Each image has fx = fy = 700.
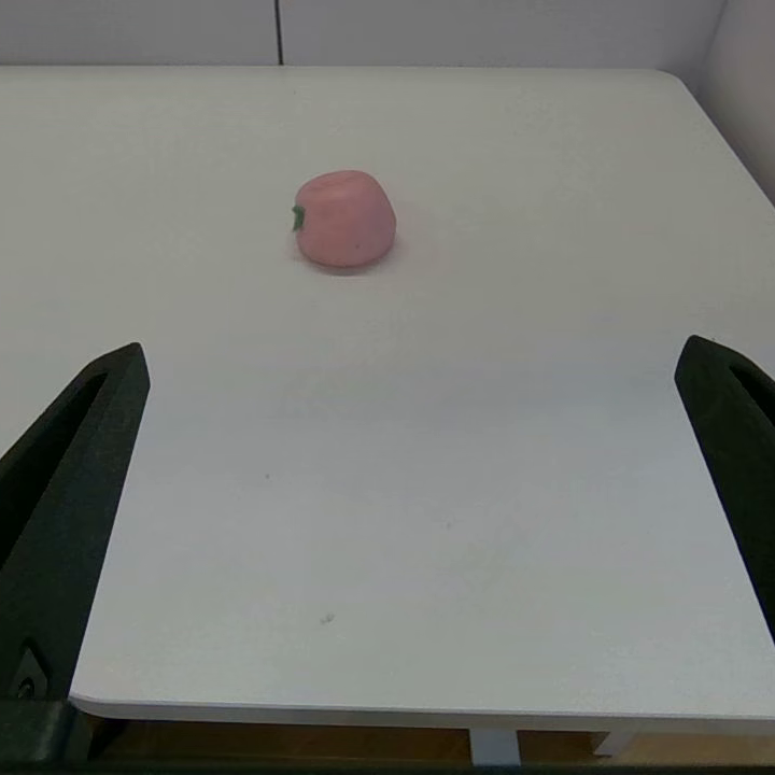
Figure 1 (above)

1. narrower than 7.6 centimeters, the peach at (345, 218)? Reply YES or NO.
YES
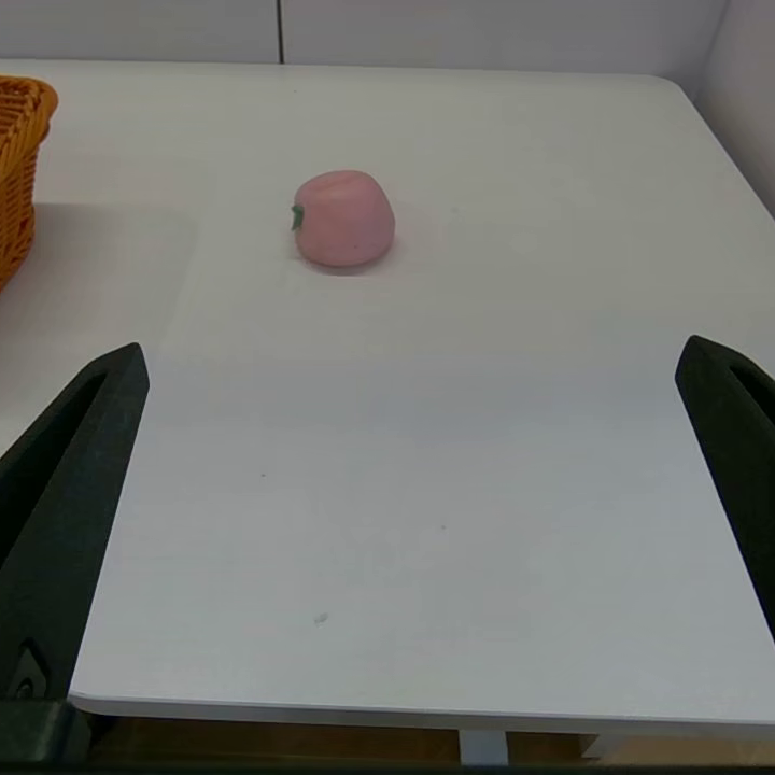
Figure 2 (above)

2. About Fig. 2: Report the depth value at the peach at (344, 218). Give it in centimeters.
40.0
